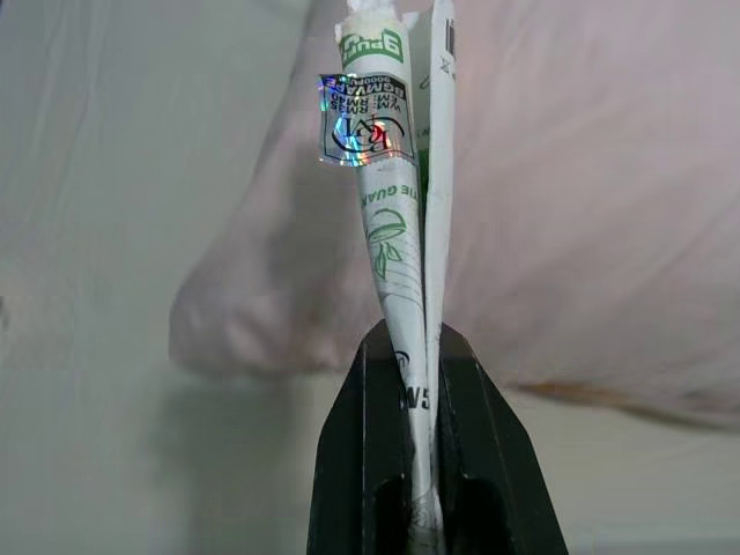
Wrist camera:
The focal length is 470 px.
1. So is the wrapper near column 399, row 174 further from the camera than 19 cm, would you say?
no
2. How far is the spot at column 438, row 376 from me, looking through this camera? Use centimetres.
As far as I can tell, the spot at column 438, row 376 is 7.8 cm from the camera.
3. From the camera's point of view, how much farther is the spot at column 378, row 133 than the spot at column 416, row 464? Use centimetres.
Along the optical axis, the spot at column 378, row 133 is offset behind the spot at column 416, row 464 by 2.9 cm.
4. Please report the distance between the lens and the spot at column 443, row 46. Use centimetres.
The distance from the camera to the spot at column 443, row 46 is 11.3 cm.
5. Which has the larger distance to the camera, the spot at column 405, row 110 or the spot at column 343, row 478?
Between the spot at column 405, row 110 and the spot at column 343, row 478, the one lying at greater depth is the spot at column 405, row 110.
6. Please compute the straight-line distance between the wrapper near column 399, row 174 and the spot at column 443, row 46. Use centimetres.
Measured in 3D, the distance from the wrapper near column 399, row 174 to the spot at column 443, row 46 is 4.1 cm.
